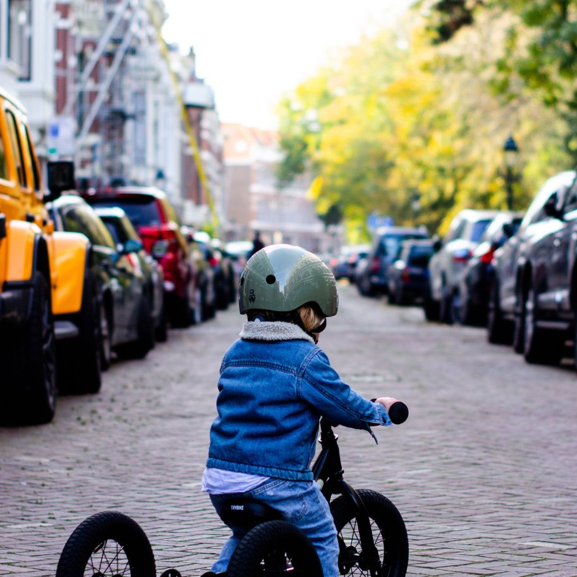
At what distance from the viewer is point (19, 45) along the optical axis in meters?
40.0

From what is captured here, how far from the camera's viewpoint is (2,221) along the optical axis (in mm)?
9728

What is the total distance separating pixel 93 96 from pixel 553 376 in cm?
4424

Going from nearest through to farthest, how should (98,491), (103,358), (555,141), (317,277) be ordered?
(317,277) < (98,491) < (103,358) < (555,141)

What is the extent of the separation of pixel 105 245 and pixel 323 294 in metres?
10.6

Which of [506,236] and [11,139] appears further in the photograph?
[506,236]

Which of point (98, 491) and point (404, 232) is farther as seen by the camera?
point (404, 232)

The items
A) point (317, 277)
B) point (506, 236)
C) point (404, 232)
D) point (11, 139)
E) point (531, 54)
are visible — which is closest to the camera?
point (317, 277)

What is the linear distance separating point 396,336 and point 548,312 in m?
6.20

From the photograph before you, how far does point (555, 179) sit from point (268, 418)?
47.2 feet

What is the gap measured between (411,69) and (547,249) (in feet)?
122

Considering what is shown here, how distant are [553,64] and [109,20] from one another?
3180 cm

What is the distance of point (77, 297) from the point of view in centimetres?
1203

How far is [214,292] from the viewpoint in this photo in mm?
30223

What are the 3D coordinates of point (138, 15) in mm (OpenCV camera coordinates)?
(-5530, -10040, 59576)

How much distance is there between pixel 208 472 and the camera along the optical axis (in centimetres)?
472

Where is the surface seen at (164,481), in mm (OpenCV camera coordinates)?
(-626, 977, 8166)

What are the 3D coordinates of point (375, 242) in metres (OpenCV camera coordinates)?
(2.42, -1.26, 44.76)

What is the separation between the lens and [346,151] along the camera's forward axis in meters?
73.6

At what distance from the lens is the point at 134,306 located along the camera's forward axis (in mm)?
16301

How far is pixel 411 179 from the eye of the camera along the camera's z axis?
5770cm

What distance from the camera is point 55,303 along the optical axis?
38.7ft

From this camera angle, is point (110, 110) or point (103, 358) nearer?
point (103, 358)
